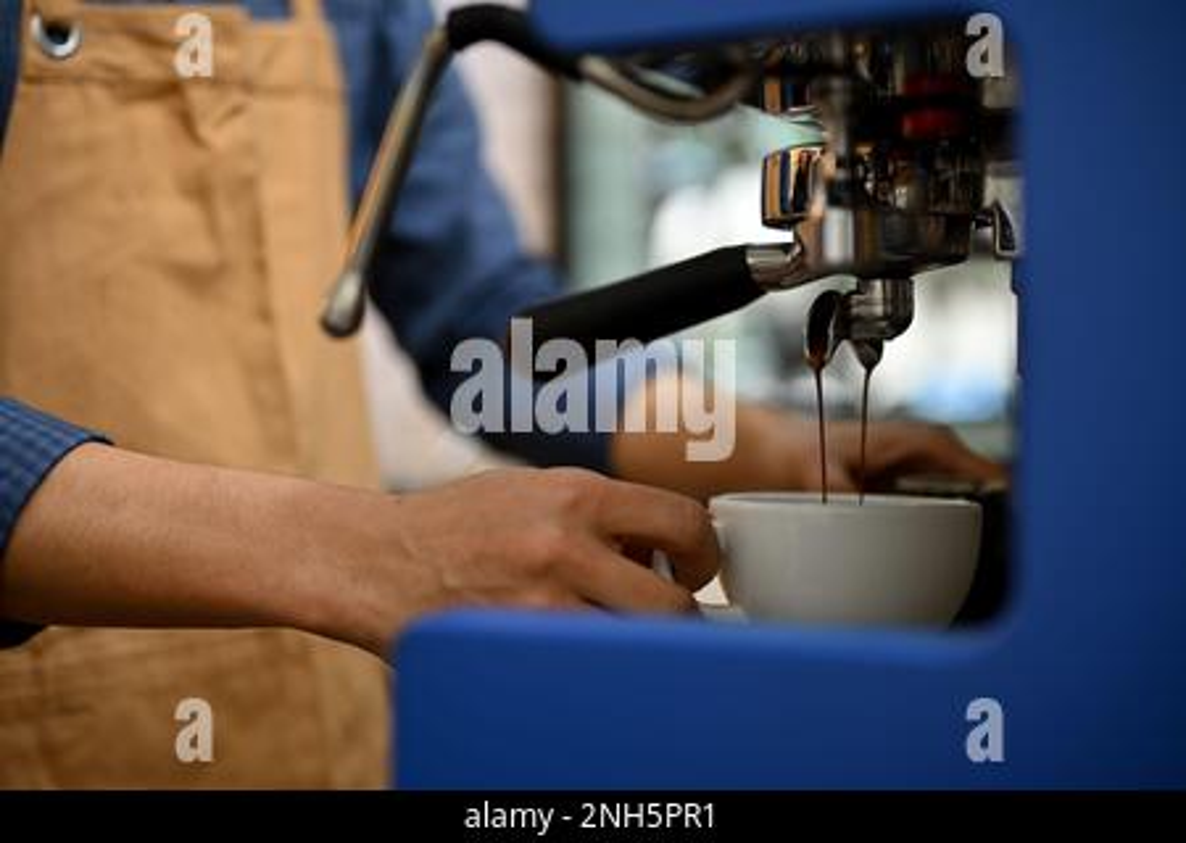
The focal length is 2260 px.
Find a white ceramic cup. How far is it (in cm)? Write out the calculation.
Position in the image: (847, 557)
Opposite edges: (723, 551), (973, 562)
Apparent size = √((973 − 723)² + (562 − 551)²) = 250 px
Actual size ≈ 9.0 cm
Depth = focal length × actual size ÷ apparent size = 2260 × 9.0 ÷ 250 = 81.4 cm
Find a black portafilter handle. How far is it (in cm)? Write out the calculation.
Position in the image: (649, 301)
Opposite edges: (533, 333), (752, 275)
Apparent size = √((752 − 533)² + (333 − 275)²) = 227 px
Actual size ≈ 8.7 cm
Depth = focal length × actual size ÷ apparent size = 2260 × 8.7 ÷ 227 = 86.6 cm
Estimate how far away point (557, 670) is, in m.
0.71
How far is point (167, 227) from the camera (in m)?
1.22
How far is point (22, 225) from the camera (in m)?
1.17
